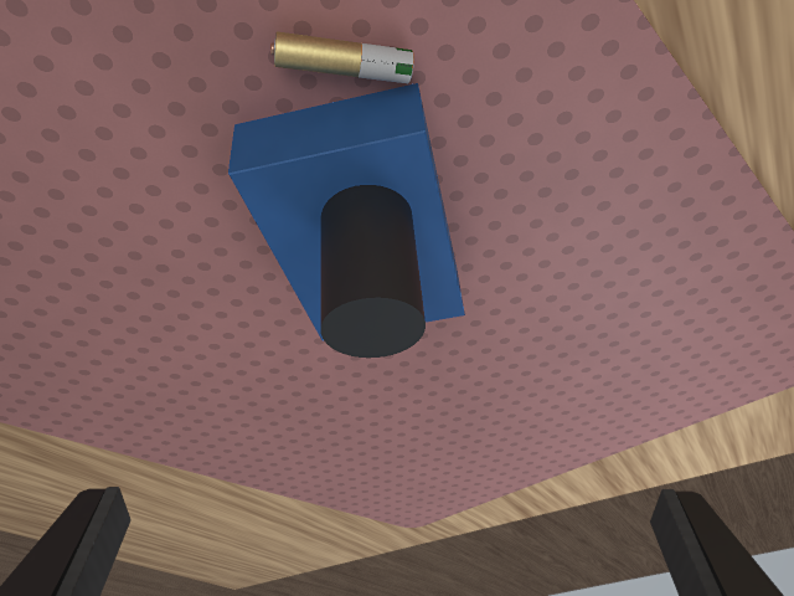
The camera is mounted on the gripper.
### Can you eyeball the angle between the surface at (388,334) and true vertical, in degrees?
90°

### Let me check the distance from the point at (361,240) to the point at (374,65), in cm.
5.6 cm

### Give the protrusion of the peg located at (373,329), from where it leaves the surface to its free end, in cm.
4.9 cm

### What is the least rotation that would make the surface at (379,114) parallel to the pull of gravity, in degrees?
0°

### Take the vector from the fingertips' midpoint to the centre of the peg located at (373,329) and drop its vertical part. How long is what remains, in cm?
5.0 cm

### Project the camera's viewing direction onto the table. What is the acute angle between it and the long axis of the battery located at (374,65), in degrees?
76°

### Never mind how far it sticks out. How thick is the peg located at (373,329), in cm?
3.4 cm

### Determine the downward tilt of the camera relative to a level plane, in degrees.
37°

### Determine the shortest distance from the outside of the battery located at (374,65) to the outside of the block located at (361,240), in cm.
0.5 cm

